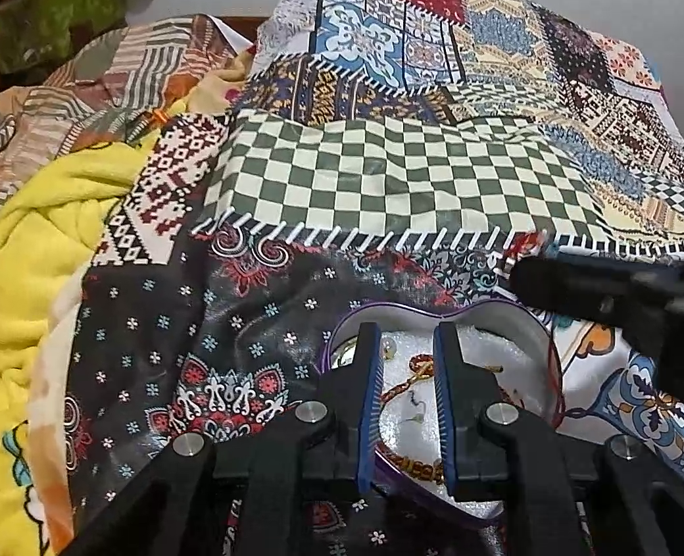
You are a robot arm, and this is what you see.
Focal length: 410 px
The spot at column 139, row 59 and the patchwork cover at column 412, row 179 are 0.794 m apart.
Along the optical axis, the spot at column 526, row 222 is offset behind the spot at column 294, row 372 by 0.032 m.
The distance from the camera to the patchwork cover at column 412, row 179 is 0.244 m.
